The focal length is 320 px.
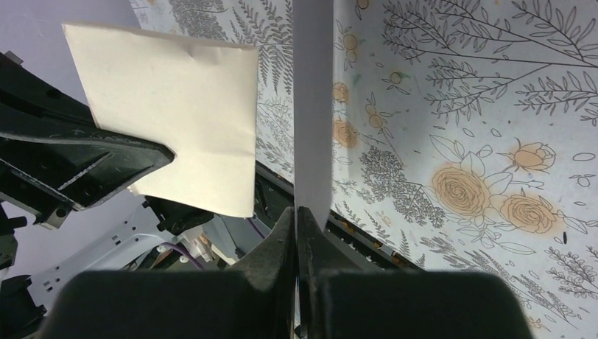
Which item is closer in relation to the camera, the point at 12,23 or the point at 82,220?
the point at 12,23

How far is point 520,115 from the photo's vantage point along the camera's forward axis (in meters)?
0.162

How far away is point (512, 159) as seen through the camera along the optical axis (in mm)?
177

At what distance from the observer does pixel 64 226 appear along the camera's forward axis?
2.334 feet

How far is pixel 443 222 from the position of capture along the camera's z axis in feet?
0.796

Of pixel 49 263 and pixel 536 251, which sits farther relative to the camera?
pixel 49 263

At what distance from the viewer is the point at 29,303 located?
43.6 cm

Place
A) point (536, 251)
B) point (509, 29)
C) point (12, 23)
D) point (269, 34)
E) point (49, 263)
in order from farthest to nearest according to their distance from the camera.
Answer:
point (49, 263) → point (12, 23) → point (269, 34) → point (536, 251) → point (509, 29)

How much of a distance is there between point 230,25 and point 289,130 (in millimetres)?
127

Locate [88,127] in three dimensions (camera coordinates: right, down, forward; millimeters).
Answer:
(-125, -25, 188)

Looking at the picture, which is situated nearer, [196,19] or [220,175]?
[220,175]

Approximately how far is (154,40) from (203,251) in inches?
58.79

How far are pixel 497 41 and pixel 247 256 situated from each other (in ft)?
0.509

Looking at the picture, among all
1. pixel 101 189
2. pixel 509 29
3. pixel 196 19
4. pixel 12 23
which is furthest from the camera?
pixel 12 23

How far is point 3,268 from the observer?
30.8 cm

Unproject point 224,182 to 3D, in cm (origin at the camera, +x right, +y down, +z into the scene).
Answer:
(-4.9, 0.8, 20.9)

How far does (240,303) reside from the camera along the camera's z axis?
0.033 m

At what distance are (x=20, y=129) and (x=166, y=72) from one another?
0.312 ft

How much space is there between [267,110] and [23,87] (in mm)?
223

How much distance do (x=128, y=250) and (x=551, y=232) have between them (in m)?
0.516

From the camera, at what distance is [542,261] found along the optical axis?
0.638ft

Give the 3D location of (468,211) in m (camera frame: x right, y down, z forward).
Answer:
(0.118, 0.029, 0.219)

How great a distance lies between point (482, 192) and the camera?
0.203m
